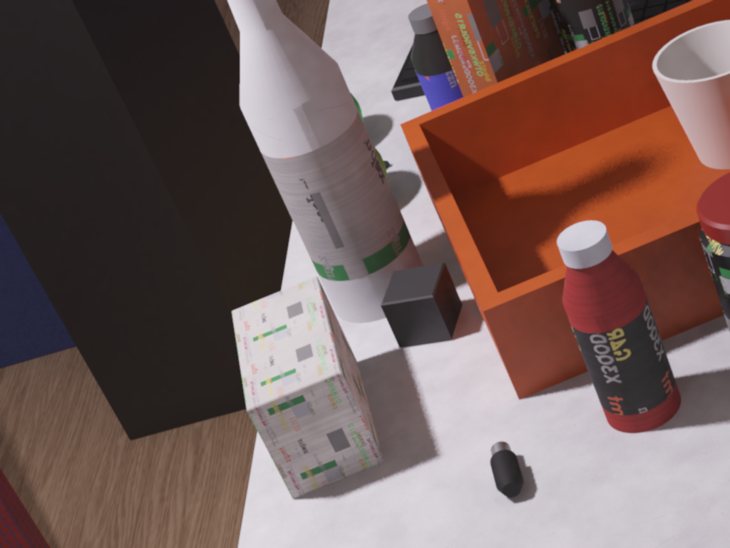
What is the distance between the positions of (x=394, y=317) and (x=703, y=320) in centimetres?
22.1

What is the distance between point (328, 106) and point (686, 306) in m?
0.28

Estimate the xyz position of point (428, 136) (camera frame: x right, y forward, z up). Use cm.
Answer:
(5.0, 132.1, 10.8)

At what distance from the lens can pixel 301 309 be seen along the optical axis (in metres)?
1.14

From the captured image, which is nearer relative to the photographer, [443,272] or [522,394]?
[522,394]

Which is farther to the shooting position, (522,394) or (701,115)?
(701,115)

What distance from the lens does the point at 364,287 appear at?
1.23 meters

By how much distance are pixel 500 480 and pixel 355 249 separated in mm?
257

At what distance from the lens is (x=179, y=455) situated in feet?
9.45

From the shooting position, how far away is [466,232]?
1.15 meters

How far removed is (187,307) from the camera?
2.80 meters

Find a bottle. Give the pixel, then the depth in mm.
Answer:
[616, 332], 993 mm

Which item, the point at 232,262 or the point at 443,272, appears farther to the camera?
the point at 232,262

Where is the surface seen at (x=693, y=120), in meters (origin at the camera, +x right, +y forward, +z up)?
(0.239, 1.215, 0.111)

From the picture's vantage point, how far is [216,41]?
316.5 centimetres

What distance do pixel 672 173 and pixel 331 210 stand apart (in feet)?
0.87

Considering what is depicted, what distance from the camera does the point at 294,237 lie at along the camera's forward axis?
1400mm

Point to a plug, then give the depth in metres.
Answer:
(506, 469), 1.024 metres

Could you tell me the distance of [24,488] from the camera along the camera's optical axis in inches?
117.04
